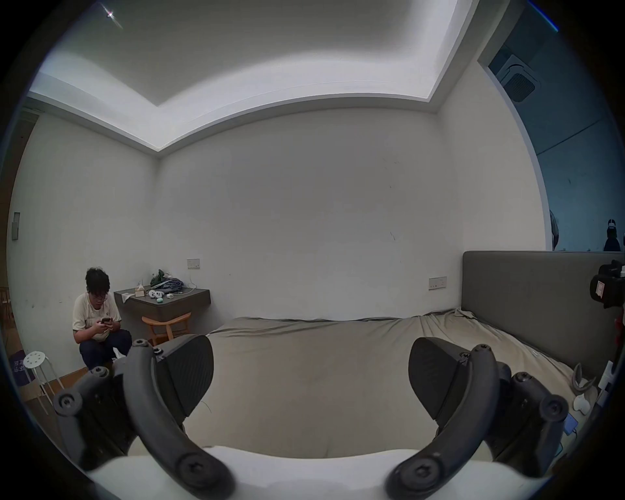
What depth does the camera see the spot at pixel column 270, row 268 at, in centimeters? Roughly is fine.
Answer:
148 cm.
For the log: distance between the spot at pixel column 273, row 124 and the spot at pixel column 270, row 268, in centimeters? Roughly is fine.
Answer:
135 cm.
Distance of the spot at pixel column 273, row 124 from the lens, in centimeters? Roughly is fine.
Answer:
147 cm.
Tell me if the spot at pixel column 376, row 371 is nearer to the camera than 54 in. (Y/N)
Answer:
Y.
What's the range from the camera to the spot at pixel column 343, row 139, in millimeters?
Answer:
1382 mm.
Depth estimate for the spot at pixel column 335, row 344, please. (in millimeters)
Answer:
1020 mm.
